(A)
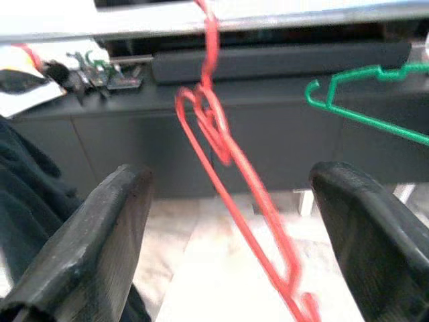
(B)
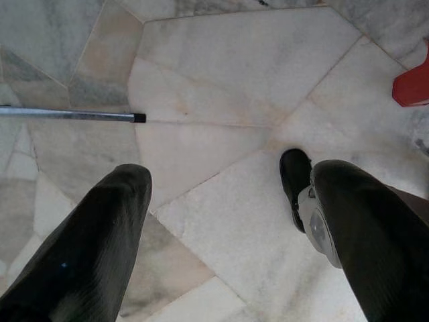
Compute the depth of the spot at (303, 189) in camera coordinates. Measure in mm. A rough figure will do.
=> 559
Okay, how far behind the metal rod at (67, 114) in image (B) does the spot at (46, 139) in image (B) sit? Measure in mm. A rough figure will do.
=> 196
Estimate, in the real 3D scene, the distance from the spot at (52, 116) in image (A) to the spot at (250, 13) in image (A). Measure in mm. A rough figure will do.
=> 742
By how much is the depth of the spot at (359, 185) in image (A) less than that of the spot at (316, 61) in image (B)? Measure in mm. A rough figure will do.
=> 519
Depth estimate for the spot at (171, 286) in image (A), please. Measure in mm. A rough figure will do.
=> 925
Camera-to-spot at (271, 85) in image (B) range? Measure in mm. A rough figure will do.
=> 615
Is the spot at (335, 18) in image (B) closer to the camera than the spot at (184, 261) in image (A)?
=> Yes
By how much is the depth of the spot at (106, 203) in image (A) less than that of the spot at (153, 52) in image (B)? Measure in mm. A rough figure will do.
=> 584
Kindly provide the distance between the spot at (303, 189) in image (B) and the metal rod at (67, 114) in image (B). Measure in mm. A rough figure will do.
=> 502
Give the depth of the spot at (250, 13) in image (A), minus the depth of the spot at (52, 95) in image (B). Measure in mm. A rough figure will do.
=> -486
